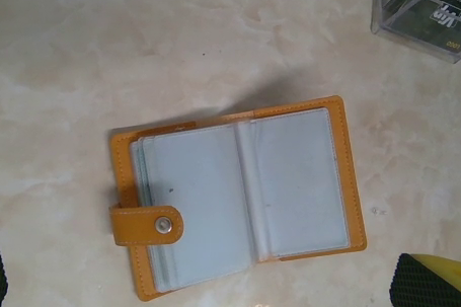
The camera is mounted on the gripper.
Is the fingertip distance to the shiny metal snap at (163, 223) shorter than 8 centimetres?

no

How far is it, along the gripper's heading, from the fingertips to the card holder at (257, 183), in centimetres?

15.6 centimetres

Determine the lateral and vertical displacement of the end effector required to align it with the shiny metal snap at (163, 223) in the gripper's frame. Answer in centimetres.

left: 2.0 centimetres and down: 7.5 centimetres

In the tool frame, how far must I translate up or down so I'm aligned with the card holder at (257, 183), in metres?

down: 0.081 metres

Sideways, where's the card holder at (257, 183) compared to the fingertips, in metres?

right: 0.040 metres

